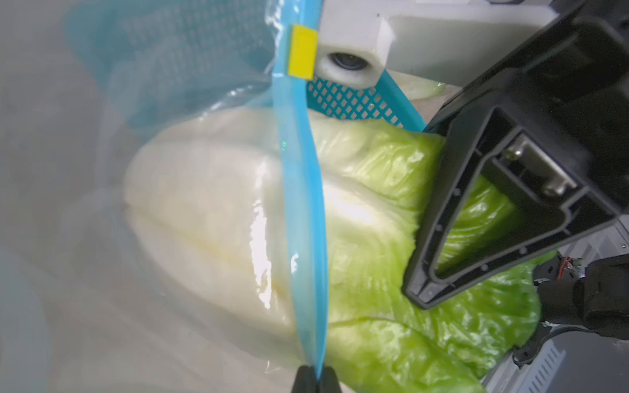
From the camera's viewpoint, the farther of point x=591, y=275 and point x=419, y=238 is point x=591, y=275.
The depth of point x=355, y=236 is 10.7 centimeters.
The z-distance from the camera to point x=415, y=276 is 10.6 centimeters.
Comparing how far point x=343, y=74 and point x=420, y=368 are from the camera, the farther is point x=343, y=74.
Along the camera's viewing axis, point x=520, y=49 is 10.0 centimeters out.
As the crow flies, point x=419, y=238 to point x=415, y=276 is 1.4 centimeters.
